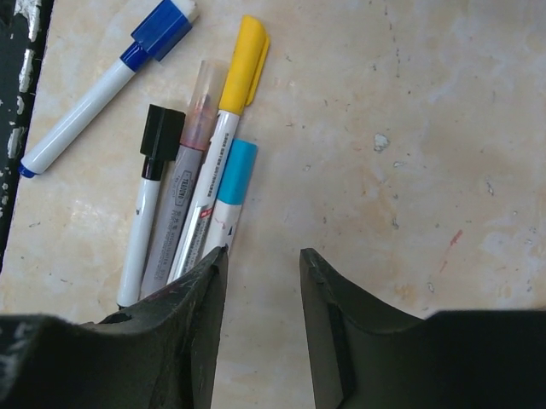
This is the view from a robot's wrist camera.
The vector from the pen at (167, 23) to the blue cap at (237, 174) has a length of 3 inches.
